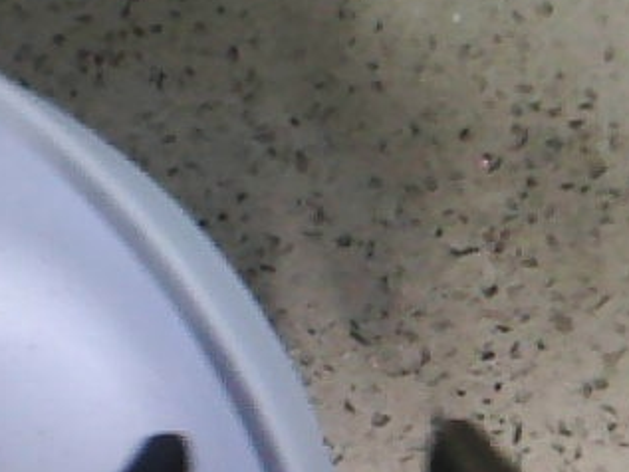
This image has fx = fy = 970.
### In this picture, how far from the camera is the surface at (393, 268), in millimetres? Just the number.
154

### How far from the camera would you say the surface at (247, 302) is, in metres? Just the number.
0.100

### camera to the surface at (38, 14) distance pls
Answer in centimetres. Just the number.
16.4

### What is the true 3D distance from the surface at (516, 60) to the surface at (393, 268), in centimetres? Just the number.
3.7

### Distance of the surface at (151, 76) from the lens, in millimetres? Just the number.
161

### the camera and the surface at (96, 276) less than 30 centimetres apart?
yes

